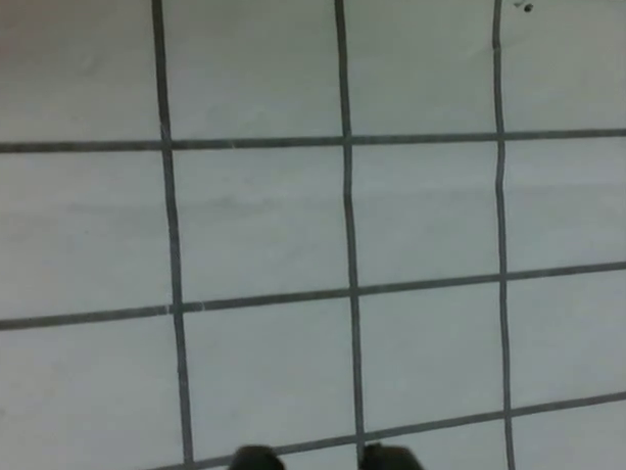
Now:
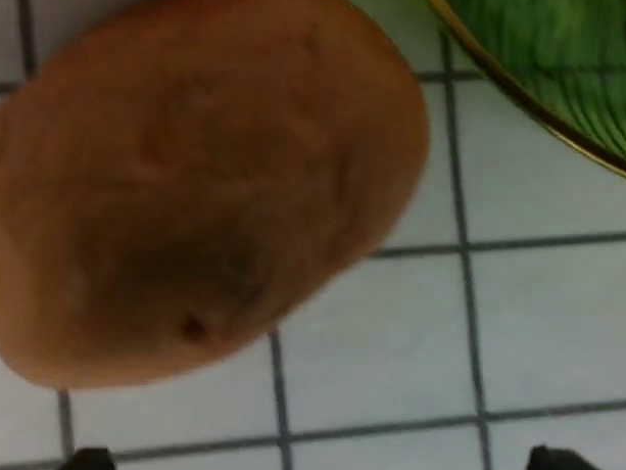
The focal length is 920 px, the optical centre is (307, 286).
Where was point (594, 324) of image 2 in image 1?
[280, 61]
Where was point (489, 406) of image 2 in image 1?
[174, 134]
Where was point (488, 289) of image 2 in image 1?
[177, 17]
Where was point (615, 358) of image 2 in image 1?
[298, 96]
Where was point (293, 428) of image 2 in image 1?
out of view
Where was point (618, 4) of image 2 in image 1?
out of view
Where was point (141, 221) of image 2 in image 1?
out of view
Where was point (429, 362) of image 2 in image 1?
[112, 82]
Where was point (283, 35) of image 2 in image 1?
out of view
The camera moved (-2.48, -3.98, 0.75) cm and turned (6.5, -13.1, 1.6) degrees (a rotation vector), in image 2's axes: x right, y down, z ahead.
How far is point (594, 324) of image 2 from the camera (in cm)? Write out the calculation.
In image 1: (280, 61)
Lens distortion: small
With the camera's turn undone = (280, 61) rotated by (-6.5, 13.1, -1.6) degrees = (486, 164)
Parallax in y = 164 - 324 = -160 px
Pixels from centre = 164 - 286 = -122 px
Depth = (focal length × move down - pixels from centre × move ahead) / parallax = (920 × (-3.98) - (-122) × 0.75) / (-160) = (-3661.6 - (-91.5)) / (-160) = -3570.1 / (-160) = 22.3 cm
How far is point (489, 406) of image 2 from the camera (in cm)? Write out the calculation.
In image 1: (174, 134)
Lens distortion: small
With the camera's turn undone = (174, 134) rotated by (-6.5, 13.1, -1.6) degrees = (383, 242)
Parallax in y = 242 - 406 = -164 px
Pixels from centre = 242 - 286 = -44 px
Depth = (focal length × move down - pixels from centre × move ahead) / parallax = (920 × (-3.98) - (-44) × 0.75) / (-164) = (-3661.6 - (-33)) / (-164) = -3628.6 / (-164) = 22.1 cm
